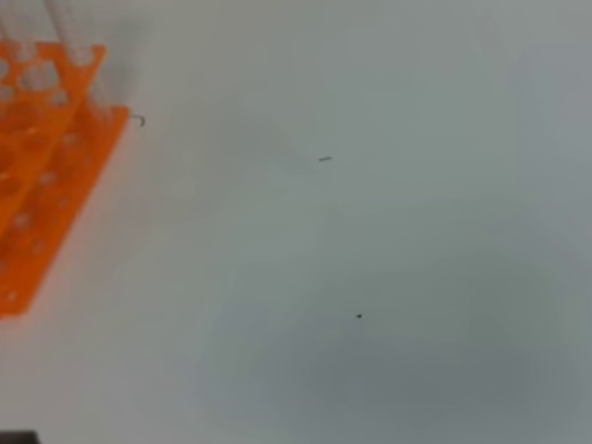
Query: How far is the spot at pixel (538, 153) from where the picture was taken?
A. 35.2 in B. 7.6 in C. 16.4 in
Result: C.
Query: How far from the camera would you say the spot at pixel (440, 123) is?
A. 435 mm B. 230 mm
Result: A.
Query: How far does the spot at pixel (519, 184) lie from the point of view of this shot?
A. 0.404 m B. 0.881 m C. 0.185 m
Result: A.
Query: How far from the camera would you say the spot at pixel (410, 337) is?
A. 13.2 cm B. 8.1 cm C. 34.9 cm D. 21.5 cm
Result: C.
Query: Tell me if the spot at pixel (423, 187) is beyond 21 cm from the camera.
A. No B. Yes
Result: B.
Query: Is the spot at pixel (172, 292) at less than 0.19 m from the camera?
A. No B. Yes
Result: A.
